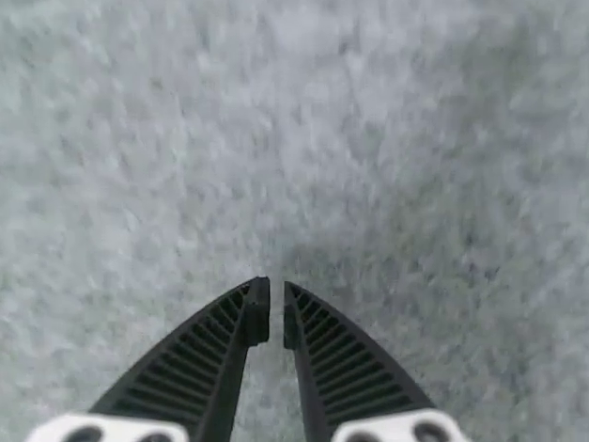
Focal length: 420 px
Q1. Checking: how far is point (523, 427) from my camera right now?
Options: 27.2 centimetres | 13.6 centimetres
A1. 13.6 centimetres

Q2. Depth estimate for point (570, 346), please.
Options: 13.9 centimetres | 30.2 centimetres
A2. 13.9 centimetres

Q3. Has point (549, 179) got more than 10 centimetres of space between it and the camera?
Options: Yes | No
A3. Yes

